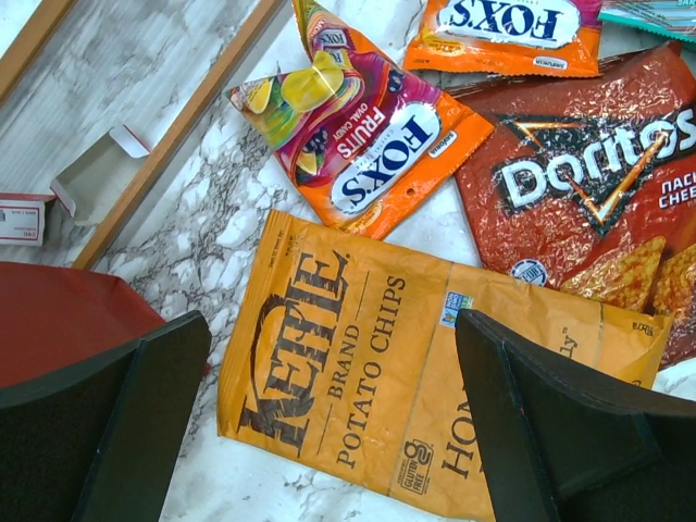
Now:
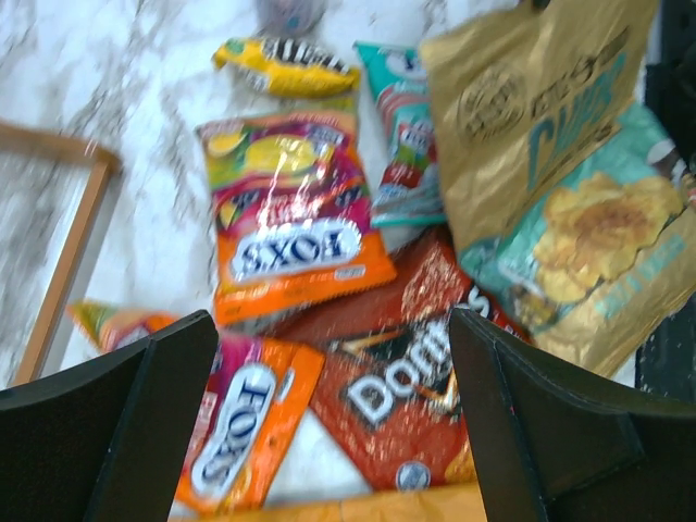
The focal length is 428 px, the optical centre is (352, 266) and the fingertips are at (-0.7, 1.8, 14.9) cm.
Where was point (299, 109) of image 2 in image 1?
out of view
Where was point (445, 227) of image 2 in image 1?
[683, 44]
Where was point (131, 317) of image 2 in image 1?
[335, 20]
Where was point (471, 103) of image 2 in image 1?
out of view
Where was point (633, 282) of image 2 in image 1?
out of view
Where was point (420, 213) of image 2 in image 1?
[658, 23]
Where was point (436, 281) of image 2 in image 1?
[646, 90]
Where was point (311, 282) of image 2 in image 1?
[508, 58]
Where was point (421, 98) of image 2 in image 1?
out of view
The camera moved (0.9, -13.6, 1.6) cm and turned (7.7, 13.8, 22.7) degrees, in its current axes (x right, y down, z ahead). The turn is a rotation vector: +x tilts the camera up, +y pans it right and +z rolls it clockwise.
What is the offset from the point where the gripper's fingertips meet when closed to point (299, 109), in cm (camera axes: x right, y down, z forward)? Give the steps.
Same point in image 1: out of view, so can't triangulate
Estimated depth ≈ 34.2 cm
Right of the camera ≈ -4.2 cm
Down from the camera ≈ -12.7 cm
From the fingertips = (right, down, depth) - fingertips = (-4.2, -12.7, 34.2) - (-0.7, 1.8, 14.9) = (-3.5, -14.5, 19.3) cm
If I closed now, would that point be between the fingertips? no
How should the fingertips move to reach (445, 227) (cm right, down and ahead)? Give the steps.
Same point in image 1: (683, 44)
Lens distortion: small
Corrected for the turn = (683, 44) rotated by (-7.7, -13.8, -22.7) degrees = (452, 60)
Parallax in y = 60 - 227 = -167 px
Pixels from centre = 60 - 266 = -206 px
Depth = (focal length × move down - pixels from centre × move ahead) / parallax = (428 × (-13.6) - (-206) × 1.6) / (-167) = (-5820.8 - (-329.6)) / (-167) = -5491.2 / (-167) = 32.9 cm
Right of the camera = (x - centre x) × depth / focal length = (445 - 352) × 32.9 / 428 = 7.1 cm
Down from the camera = (y - centre y) × depth / focal length = (227 - 266) × 32.9 / 428 = -3.0 cm
From the fingertips = (right, down, depth) - fingertips = (7.1, -3.0, 32.9) - (-0.7, 1.8, 14.9) = (7.8, -4.8, 18.0) cm
If I closed now, would that point be between the fingertips? no
